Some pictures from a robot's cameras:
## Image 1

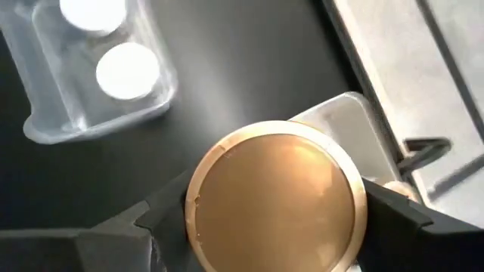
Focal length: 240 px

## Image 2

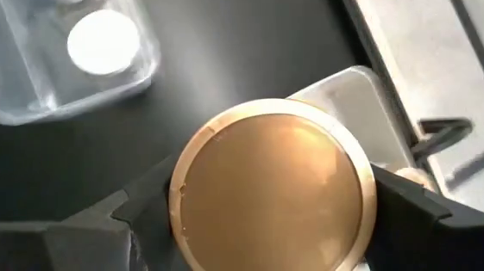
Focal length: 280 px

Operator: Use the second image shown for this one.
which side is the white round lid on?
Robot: left
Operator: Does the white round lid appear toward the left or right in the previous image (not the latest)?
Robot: left
